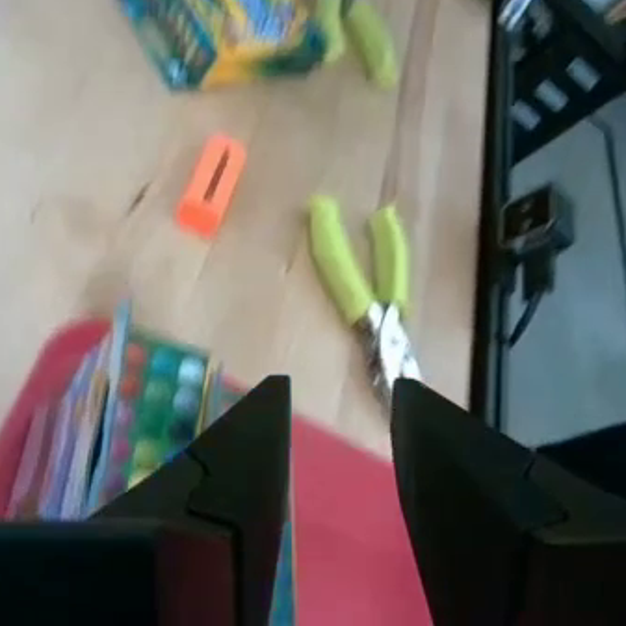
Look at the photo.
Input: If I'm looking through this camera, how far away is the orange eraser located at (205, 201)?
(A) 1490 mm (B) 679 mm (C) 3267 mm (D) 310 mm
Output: D
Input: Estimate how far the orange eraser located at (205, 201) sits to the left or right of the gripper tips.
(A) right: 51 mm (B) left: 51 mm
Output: B
